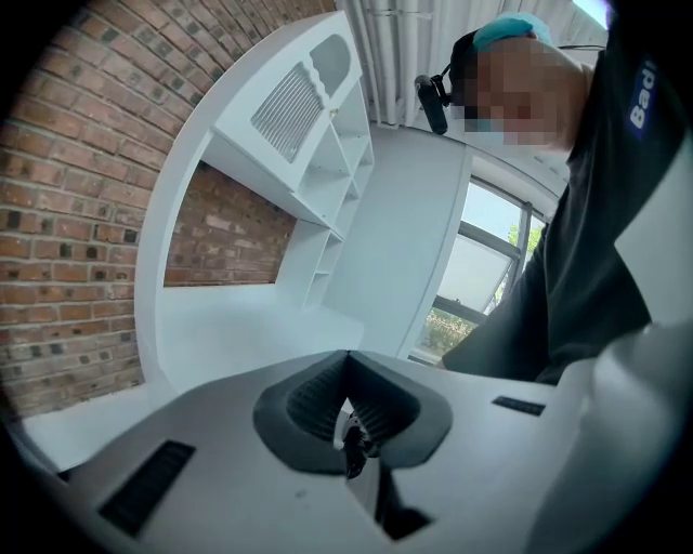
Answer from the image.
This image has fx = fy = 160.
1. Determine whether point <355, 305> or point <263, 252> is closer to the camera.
Should be point <263, 252>.
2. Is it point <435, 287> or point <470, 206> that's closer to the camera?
Point <435, 287> is the nearer one.
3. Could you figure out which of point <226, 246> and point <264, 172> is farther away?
My answer is point <226, 246>.
